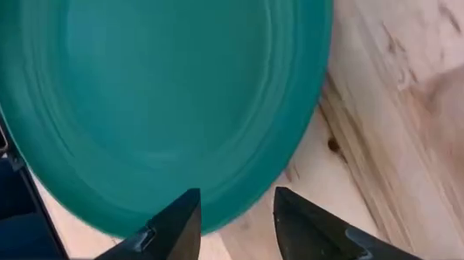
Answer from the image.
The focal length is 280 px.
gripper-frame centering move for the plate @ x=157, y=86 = left: 0.049 m and up: 0.029 m
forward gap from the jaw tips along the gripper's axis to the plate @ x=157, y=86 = 0.099 m
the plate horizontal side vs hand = left
